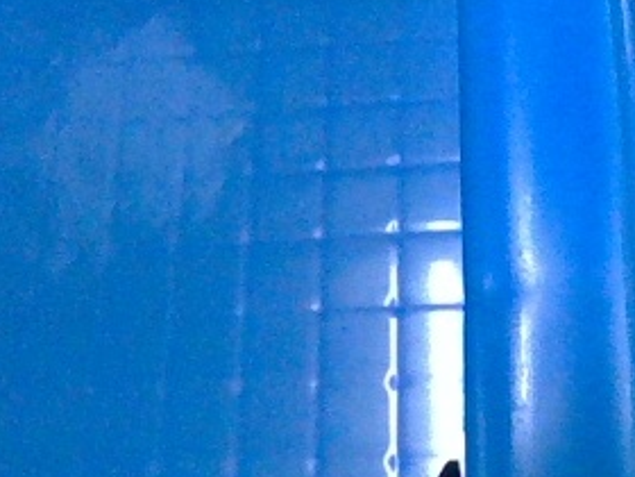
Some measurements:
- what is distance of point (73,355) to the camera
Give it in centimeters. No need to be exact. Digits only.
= 27
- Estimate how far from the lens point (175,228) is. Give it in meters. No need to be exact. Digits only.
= 0.27
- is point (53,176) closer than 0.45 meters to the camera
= yes
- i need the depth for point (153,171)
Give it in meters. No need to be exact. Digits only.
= 0.28
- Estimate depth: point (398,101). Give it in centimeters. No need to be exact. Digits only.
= 27
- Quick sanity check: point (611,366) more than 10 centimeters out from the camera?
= no
